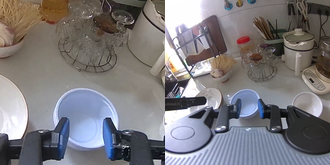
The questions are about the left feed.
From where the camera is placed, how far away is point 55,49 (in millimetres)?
529

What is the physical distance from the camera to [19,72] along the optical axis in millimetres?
444

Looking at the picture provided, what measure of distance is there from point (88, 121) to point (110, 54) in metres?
0.238

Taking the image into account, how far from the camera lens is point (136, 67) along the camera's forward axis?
0.576m

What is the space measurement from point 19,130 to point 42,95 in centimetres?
12.2

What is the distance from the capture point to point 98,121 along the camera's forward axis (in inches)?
16.22

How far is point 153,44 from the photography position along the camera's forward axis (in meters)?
0.536

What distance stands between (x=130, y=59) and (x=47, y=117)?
329mm

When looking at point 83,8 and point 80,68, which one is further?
point 80,68

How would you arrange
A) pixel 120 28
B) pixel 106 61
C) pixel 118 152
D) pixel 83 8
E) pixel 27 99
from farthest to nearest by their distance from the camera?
pixel 106 61 → pixel 120 28 → pixel 83 8 → pixel 27 99 → pixel 118 152

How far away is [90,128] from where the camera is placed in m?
0.403

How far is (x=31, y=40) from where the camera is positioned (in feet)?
1.722

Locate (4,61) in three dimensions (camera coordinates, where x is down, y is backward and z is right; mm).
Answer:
(-50, -452, -189)

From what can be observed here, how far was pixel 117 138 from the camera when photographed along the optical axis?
0.111m

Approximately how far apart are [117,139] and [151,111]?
1.330ft

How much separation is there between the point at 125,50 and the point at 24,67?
321mm

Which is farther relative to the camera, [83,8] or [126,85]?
[126,85]

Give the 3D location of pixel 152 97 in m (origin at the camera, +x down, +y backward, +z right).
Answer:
(0.040, -0.516, 0.191)

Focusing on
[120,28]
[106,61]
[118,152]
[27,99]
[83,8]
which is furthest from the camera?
[106,61]

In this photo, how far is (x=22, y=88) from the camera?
1.376 ft

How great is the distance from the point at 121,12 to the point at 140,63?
178 millimetres

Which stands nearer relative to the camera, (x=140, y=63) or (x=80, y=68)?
(x=80, y=68)

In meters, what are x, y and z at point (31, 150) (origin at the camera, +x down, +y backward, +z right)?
(0.030, -0.082, -0.023)
